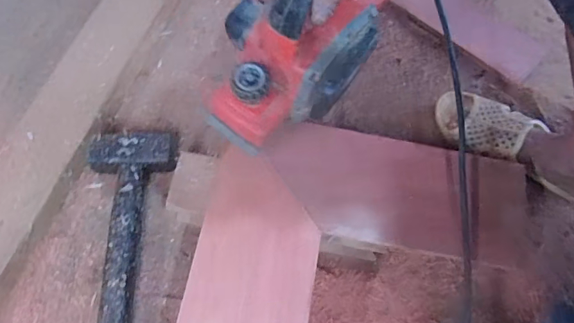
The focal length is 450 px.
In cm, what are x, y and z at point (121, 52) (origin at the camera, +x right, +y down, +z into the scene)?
(-26.4, -17.4, 71.4)

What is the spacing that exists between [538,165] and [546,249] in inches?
4.50

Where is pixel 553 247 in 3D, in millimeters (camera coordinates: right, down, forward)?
(362, 116, 608)

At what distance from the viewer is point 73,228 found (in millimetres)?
635

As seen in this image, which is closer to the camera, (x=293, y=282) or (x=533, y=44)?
(x=293, y=282)

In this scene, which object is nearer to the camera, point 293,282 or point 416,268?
point 293,282

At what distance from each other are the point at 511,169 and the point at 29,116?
2.166 ft

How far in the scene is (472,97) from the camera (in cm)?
67.7

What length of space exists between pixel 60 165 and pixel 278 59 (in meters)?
0.373

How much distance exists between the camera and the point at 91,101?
0.676 m

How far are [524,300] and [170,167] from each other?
51.8cm

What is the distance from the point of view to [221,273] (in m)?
0.494

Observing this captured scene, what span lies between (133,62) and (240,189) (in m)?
0.330

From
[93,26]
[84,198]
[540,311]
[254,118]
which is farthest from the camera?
[93,26]

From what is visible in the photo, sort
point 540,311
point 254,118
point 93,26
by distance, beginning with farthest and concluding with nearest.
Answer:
point 93,26
point 540,311
point 254,118

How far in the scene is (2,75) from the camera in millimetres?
740

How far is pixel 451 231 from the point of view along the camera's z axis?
0.521 meters

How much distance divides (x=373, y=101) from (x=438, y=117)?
10.3 cm

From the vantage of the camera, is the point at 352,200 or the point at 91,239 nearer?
the point at 352,200

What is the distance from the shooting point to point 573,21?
391mm

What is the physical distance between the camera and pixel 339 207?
1.708ft

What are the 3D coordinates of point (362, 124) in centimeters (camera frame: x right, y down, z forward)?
(11.7, -5.8, 69.0)

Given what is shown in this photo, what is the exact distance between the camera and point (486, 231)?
53.0 centimetres
